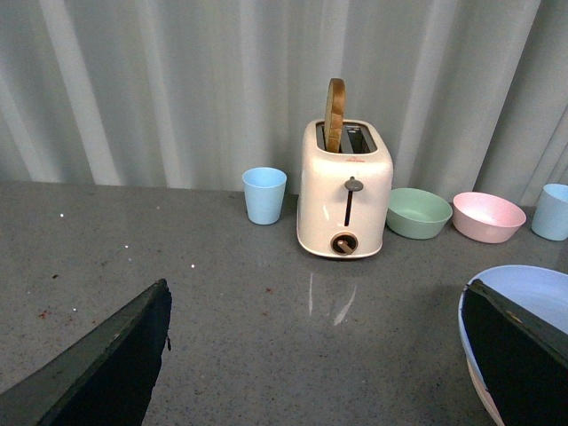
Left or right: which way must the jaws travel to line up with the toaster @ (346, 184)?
right
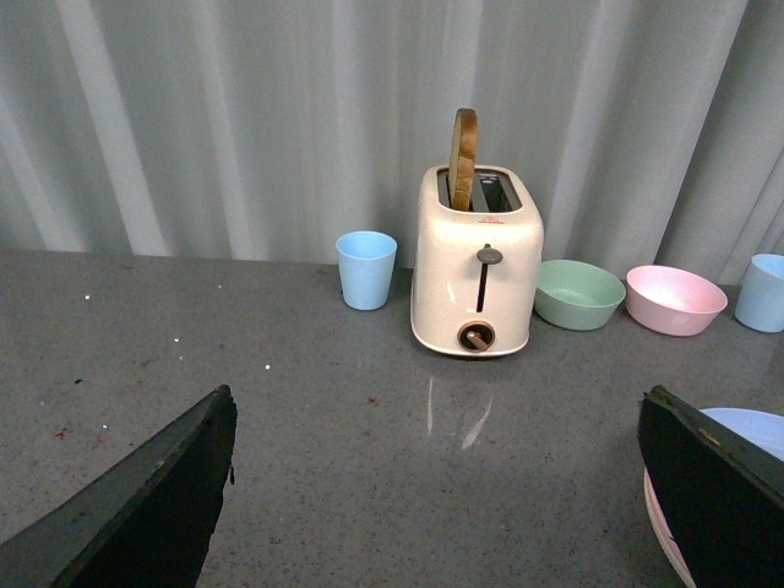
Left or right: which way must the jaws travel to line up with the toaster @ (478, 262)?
right
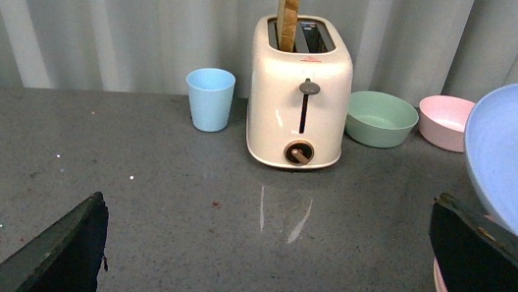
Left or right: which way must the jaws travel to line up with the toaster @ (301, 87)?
right
